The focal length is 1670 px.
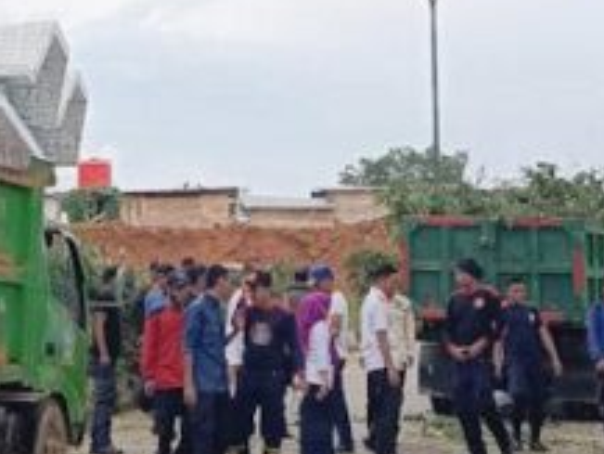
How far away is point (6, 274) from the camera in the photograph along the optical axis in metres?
10.0

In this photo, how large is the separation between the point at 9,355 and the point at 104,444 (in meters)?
5.28

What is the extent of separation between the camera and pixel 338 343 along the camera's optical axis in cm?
1491

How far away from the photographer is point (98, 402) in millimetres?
15244

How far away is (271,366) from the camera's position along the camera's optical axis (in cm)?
1250

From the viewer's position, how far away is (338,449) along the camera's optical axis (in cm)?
1562

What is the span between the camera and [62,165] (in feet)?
169

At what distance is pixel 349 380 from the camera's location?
88.7 ft

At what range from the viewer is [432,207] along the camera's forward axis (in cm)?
2107

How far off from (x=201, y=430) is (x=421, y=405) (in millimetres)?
10450

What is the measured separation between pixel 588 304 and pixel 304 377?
5088 millimetres

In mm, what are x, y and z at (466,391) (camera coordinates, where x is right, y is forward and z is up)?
(1299, 13281, -1297)

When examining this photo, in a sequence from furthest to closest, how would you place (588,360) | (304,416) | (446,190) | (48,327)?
(446,190), (588,360), (304,416), (48,327)

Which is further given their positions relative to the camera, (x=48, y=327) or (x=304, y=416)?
(x=304, y=416)

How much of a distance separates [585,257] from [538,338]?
343 cm

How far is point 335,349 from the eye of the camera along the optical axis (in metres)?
14.4

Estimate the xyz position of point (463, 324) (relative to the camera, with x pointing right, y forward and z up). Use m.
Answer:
(1.28, 13.27, -0.77)

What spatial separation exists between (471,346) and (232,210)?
3368 centimetres

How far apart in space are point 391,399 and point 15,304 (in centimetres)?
525

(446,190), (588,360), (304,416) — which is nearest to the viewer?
(304,416)

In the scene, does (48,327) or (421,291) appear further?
(421,291)

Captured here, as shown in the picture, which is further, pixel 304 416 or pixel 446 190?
pixel 446 190

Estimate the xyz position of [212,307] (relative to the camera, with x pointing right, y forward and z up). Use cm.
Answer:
(-64, 1203, -58)
